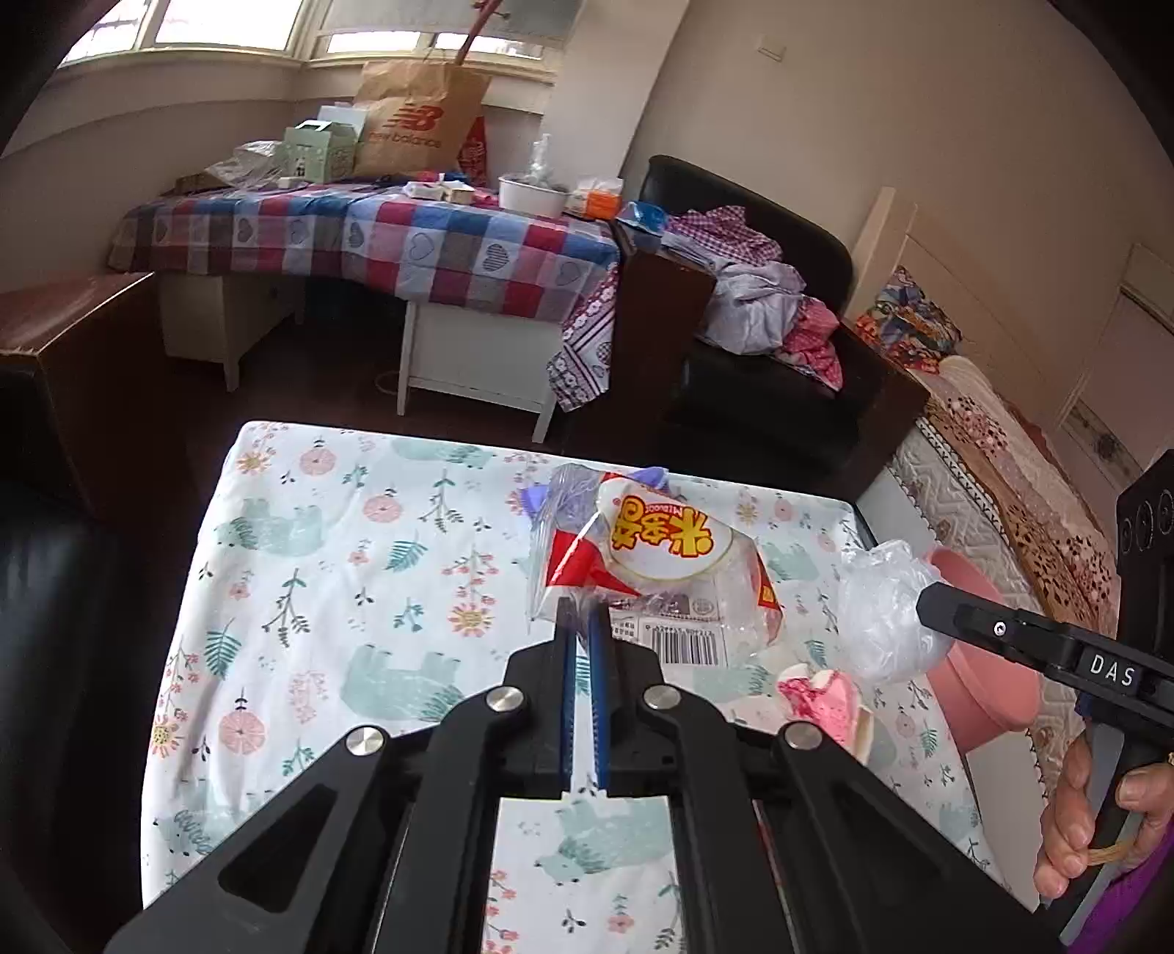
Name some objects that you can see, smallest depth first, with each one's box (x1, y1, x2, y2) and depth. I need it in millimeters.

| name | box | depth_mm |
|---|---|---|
| purple cloth | [519, 466, 668, 520] | 281 |
| plaid tablecloth | [109, 185, 619, 322] | 782 |
| white plastic container | [498, 176, 567, 218] | 853 |
| black leather armchair | [640, 156, 927, 500] | 983 |
| colorful floral pillow | [856, 266, 963, 374] | 1238 |

